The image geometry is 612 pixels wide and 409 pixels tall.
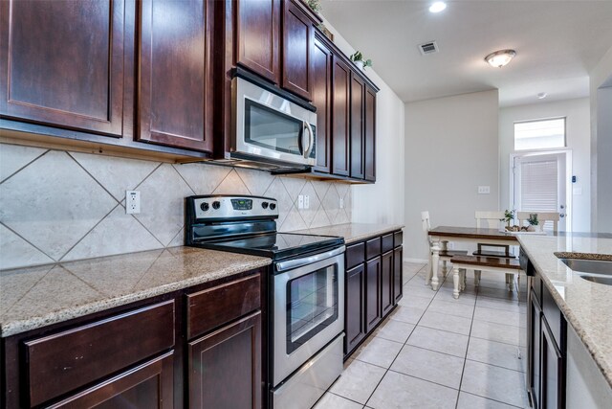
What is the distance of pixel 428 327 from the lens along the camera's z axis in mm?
2738

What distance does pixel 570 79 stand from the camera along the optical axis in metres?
4.45

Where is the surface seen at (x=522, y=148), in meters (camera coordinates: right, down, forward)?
(4.19, -1.07, 5.90)

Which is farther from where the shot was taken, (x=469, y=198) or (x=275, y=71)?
(x=469, y=198)

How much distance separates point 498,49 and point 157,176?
3966 millimetres

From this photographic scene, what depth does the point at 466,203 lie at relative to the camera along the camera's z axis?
200 inches

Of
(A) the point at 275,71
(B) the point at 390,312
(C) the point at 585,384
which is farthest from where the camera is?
(B) the point at 390,312

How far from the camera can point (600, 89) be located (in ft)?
12.7

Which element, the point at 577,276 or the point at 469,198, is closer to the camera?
the point at 577,276

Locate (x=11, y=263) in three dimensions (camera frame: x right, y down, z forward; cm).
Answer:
(-103, 21, 106)

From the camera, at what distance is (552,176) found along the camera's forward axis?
5559mm

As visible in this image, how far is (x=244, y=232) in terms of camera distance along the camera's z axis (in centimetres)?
192

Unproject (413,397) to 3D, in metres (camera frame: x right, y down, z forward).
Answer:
(0.63, 1.12, 1.78)

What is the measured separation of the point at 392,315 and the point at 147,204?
2473 mm

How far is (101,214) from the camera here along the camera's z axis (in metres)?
1.31

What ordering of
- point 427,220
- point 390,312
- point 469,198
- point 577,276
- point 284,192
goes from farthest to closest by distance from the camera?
1. point 469,198
2. point 427,220
3. point 390,312
4. point 284,192
5. point 577,276

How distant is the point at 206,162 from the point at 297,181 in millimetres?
1007

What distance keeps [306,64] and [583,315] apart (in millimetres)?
1924

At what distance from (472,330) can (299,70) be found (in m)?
2.58

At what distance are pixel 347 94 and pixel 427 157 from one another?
3.19m

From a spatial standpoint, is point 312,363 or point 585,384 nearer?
point 585,384

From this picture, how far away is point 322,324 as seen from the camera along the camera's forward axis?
1.75 meters

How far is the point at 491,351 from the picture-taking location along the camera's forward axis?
7.59 ft
